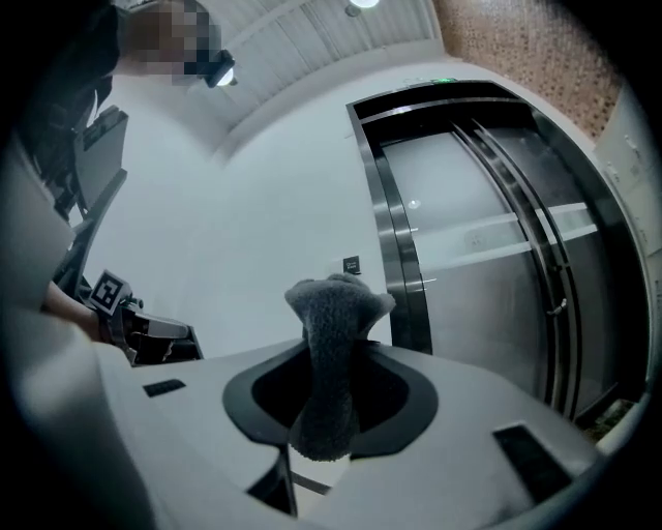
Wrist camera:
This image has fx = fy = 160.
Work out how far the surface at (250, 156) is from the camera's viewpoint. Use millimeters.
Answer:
About 2027 mm
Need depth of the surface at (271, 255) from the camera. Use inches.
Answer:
About 39.8 in
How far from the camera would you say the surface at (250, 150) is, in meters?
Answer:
About 2.180 m
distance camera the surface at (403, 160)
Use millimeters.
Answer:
About 1015 mm
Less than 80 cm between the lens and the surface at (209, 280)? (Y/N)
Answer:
N
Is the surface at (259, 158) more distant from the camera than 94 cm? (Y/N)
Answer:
Y
